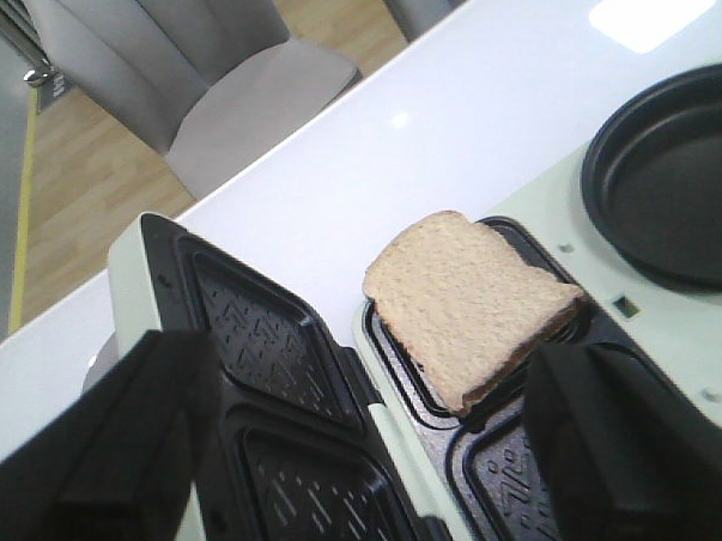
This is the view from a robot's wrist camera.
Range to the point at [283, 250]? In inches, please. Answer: 23.8 inches
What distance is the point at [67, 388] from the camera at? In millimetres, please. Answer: 638 millimetres
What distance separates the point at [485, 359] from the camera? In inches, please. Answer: 14.1 inches
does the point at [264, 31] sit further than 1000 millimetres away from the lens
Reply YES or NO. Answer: YES
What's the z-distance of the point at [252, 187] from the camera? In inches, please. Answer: 26.9 inches
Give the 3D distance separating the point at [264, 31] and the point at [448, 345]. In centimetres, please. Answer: 126.4 centimetres
